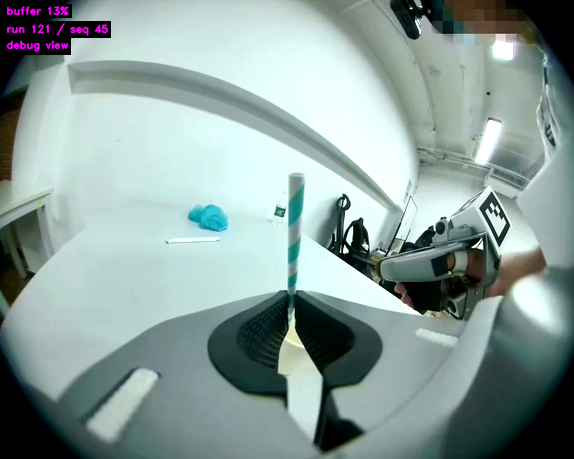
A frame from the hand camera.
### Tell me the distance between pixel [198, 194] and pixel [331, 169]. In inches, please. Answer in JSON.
{"result_in": 45.5}

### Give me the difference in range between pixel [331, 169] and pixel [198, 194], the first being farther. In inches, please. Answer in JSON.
{"result_in": 19.4}

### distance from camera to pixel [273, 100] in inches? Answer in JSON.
{"result_in": 25.6}

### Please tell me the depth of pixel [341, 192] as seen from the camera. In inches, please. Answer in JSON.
{"result_in": 57.4}

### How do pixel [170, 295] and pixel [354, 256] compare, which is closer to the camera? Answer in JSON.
{"result": "pixel [170, 295]"}

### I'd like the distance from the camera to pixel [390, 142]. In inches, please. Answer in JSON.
{"result_in": 58.6}

